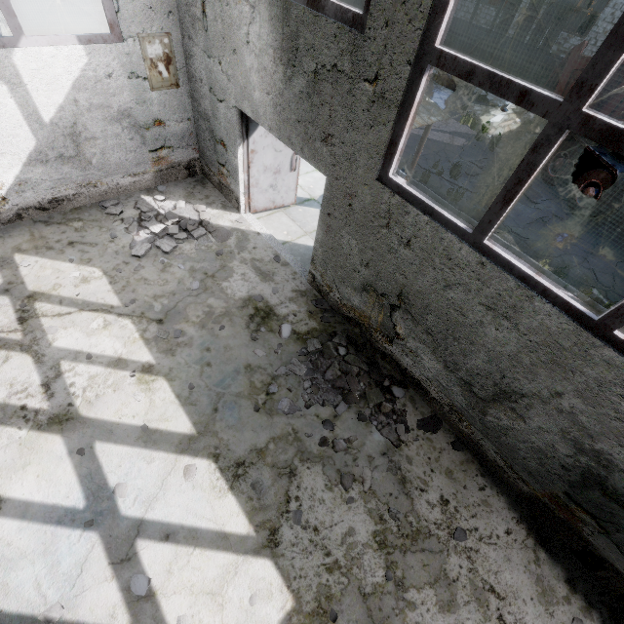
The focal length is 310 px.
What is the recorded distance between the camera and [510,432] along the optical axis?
12.7 feet

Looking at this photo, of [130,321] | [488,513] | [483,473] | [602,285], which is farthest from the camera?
[602,285]

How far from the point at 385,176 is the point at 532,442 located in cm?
358

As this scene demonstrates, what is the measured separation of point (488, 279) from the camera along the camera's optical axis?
3201 mm

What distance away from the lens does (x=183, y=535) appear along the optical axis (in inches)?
140

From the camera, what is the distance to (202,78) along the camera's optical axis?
5742mm

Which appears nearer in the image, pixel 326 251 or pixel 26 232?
pixel 326 251

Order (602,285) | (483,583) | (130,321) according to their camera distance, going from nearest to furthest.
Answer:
(483,583) < (130,321) < (602,285)

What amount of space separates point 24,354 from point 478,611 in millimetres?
6728

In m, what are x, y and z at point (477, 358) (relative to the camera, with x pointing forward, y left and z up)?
(3.77, -1.99, -0.56)

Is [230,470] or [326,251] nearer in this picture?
[230,470]

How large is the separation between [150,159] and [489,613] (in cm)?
928

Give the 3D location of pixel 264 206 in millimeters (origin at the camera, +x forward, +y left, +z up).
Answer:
(7184, 1089, 2436)

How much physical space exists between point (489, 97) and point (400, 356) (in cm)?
1626

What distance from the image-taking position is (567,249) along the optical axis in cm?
820

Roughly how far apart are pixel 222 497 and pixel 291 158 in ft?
20.3

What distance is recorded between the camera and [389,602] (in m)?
3.47

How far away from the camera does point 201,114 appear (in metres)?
6.40

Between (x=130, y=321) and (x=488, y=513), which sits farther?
(x=130, y=321)

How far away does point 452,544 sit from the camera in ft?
12.7

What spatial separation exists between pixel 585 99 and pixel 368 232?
7.89ft

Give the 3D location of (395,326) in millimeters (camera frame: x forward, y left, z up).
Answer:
(4672, -1248, -212)

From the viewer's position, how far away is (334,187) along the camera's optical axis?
4.34 metres
